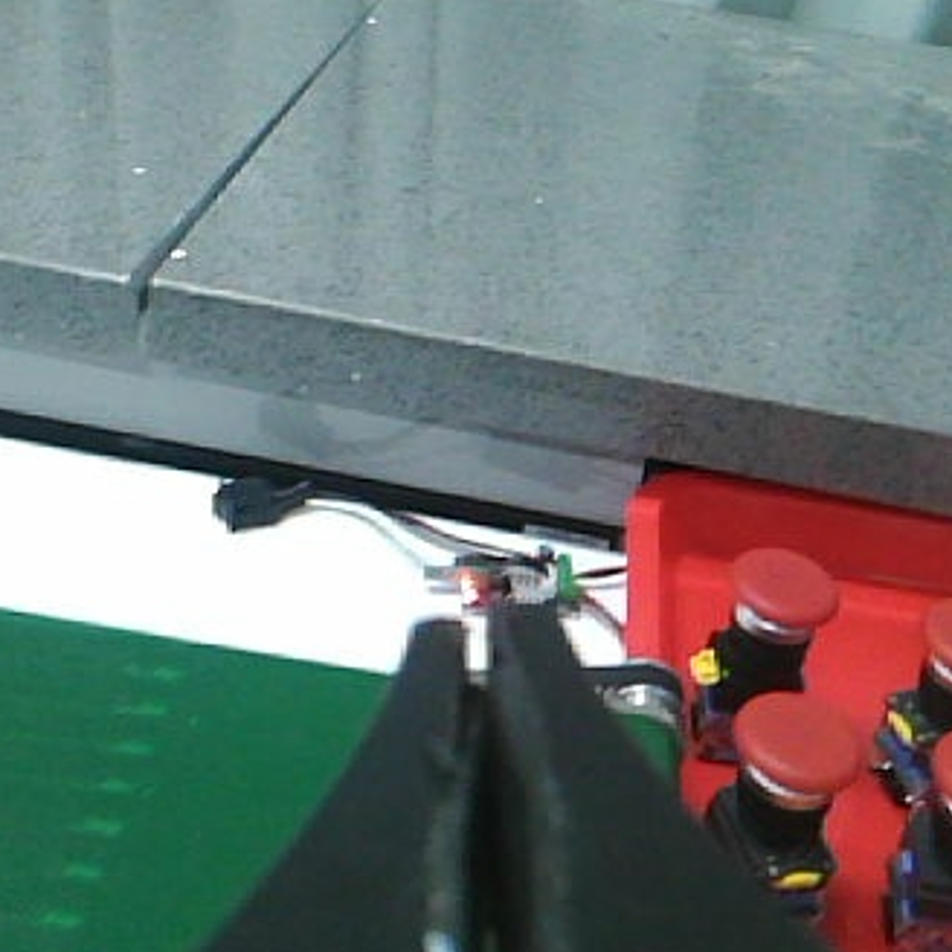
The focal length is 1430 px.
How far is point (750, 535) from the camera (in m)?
0.612
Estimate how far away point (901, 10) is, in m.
1.136
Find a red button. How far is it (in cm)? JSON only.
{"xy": [799, 741], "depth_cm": 42.6}
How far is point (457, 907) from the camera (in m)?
0.076
